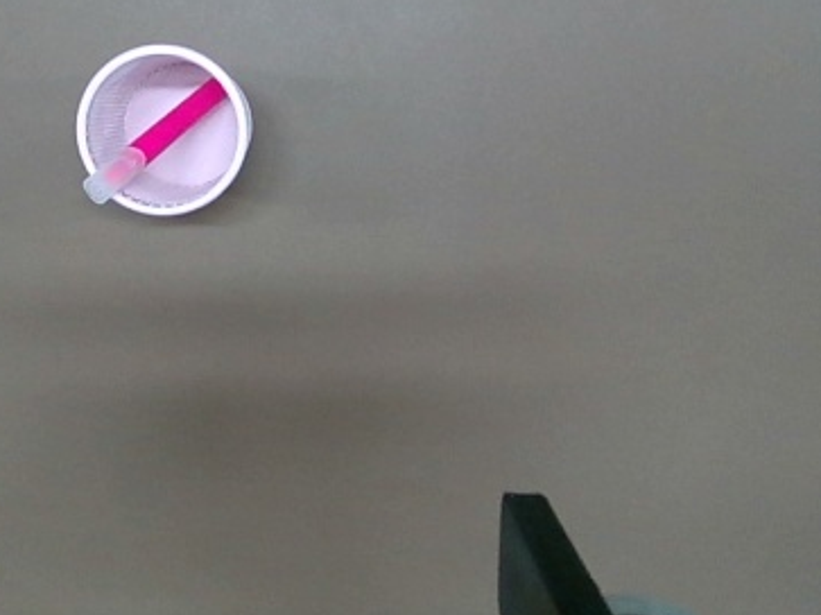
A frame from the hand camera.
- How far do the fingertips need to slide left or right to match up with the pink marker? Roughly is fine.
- Left 8 cm.
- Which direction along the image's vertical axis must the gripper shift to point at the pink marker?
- Up.
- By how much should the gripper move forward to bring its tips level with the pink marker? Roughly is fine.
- 30 cm.
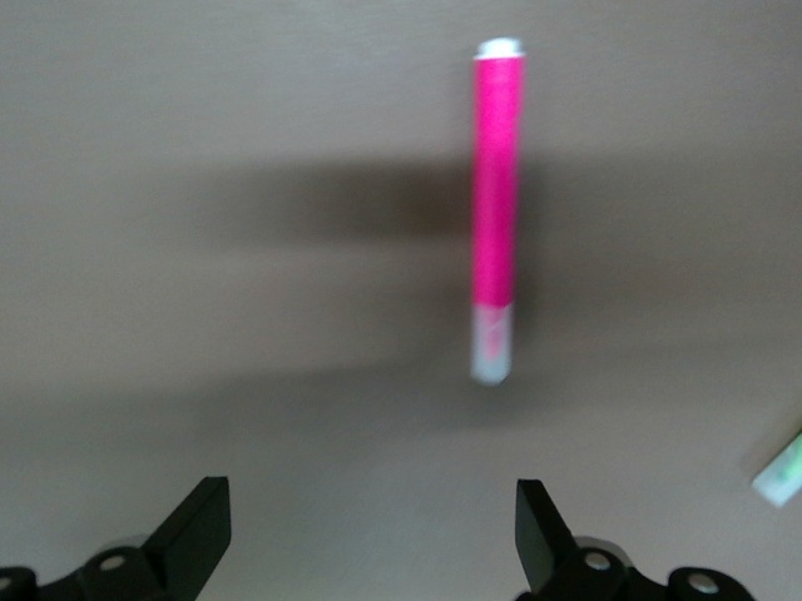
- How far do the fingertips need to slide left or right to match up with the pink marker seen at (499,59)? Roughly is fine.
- Right 4 cm.
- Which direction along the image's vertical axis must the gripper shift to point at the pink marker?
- Up.
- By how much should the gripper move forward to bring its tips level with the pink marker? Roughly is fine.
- 1 cm.
